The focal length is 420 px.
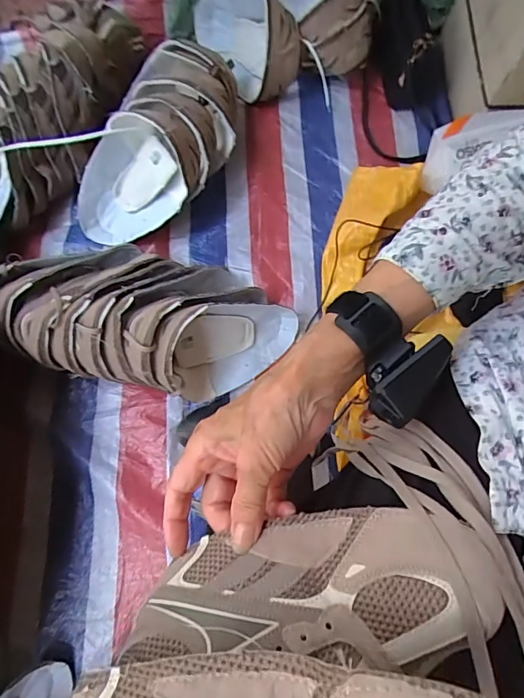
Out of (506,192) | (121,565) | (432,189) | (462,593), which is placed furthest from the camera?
(432,189)

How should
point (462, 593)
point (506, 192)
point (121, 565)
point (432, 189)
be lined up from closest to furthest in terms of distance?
1. point (462, 593)
2. point (506, 192)
3. point (121, 565)
4. point (432, 189)

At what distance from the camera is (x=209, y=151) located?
0.71 meters

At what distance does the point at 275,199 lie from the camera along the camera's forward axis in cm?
81.0

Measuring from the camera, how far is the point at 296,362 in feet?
0.89

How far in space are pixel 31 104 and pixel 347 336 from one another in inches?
29.16

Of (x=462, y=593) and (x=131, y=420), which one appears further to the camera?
(x=131, y=420)

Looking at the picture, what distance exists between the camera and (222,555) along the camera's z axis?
278mm

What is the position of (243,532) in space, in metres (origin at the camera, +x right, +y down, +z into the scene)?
(-0.012, 0.119, 0.275)

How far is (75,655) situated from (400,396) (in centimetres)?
68.5

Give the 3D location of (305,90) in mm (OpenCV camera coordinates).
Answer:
(88, -525, 857)

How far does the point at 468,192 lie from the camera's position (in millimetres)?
288

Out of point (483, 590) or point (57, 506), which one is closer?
point (483, 590)

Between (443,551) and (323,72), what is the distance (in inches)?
35.14

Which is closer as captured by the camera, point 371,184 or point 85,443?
point 85,443

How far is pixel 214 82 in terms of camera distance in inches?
27.81

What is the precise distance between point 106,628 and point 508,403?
681 millimetres

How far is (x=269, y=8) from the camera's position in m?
0.75

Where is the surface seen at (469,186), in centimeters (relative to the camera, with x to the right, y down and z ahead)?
(14.2, -11.1, 28.9)

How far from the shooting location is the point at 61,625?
65.8 centimetres

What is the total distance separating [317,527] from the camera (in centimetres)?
27.4

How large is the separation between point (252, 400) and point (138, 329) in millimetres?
378

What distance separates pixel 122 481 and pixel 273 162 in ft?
2.13
